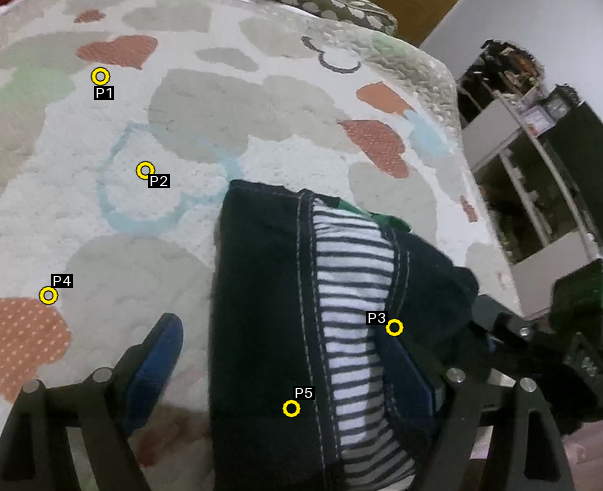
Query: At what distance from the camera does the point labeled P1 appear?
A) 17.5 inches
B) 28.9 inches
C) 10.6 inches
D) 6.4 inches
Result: D) 6.4 inches
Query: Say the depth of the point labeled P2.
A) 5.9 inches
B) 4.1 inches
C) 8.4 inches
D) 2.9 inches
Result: A) 5.9 inches
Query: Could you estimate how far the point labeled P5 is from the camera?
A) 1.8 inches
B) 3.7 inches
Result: B) 3.7 inches
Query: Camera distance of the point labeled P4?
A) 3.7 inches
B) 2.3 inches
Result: A) 3.7 inches
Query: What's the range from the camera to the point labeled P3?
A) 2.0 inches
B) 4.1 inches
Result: B) 4.1 inches
